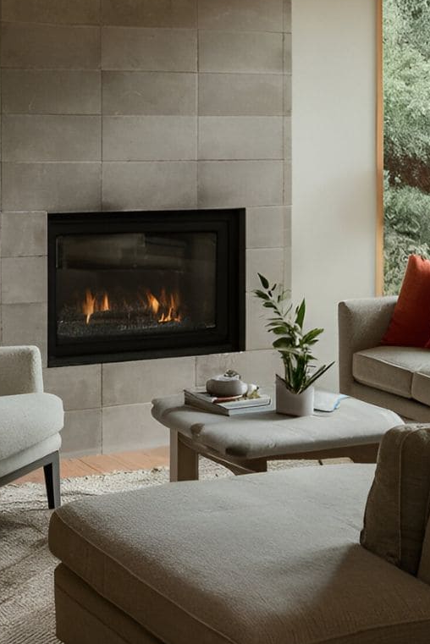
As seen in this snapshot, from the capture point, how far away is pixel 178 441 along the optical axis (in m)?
4.50

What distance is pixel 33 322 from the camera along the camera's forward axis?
549 cm

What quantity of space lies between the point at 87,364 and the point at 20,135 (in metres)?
1.06

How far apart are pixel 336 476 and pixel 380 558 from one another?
0.67m

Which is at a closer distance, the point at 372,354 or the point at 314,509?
the point at 314,509

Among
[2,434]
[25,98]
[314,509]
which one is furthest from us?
[25,98]

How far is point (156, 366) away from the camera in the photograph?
18.9 feet

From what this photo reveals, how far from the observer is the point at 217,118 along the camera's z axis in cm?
575

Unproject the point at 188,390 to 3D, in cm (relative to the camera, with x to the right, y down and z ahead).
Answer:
(-10, 25, 473)

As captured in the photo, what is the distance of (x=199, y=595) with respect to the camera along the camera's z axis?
263cm

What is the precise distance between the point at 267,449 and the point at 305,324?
2.33m

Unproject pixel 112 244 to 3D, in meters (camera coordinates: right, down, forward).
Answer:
(-0.46, -0.35, 5.71)

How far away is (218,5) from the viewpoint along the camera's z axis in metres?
5.68

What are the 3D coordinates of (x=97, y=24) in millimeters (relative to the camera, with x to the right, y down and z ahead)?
(-511, -1296, 5438)

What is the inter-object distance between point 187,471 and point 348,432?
2.28ft

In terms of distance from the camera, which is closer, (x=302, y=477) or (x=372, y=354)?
(x=302, y=477)

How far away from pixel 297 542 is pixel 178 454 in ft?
5.52

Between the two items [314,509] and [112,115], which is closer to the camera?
[314,509]

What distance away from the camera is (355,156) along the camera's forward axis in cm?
621

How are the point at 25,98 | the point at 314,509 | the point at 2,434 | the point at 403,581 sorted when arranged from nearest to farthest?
1. the point at 403,581
2. the point at 314,509
3. the point at 2,434
4. the point at 25,98

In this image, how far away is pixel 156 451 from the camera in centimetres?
570

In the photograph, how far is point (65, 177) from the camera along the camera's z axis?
5.45m

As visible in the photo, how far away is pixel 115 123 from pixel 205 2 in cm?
70
